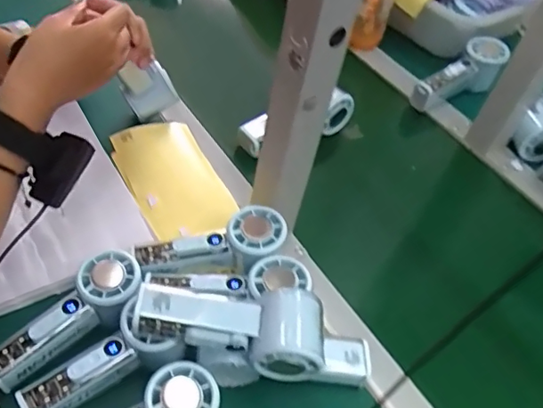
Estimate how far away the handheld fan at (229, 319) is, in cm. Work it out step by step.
Edges: (136, 328), (324, 334)
Actual size: about 15.0 cm
Size in the image = sqrt((324 - 136)^2 + (334 - 328)^2) = 188 px
Focal length: about 530 px
Distance from the camera = focal length * actual size / size in the image = 530 * 15.0 / 188 = 42.3 cm
